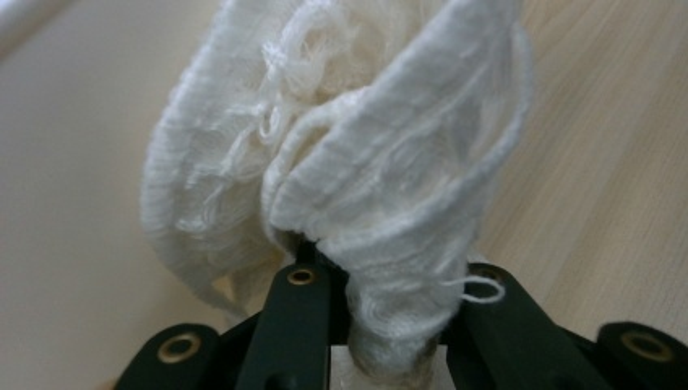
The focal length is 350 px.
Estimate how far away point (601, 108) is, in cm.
17.0
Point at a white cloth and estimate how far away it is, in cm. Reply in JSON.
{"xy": [339, 163], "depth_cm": 6.1}
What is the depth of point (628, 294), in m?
0.136
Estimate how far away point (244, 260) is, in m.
0.095
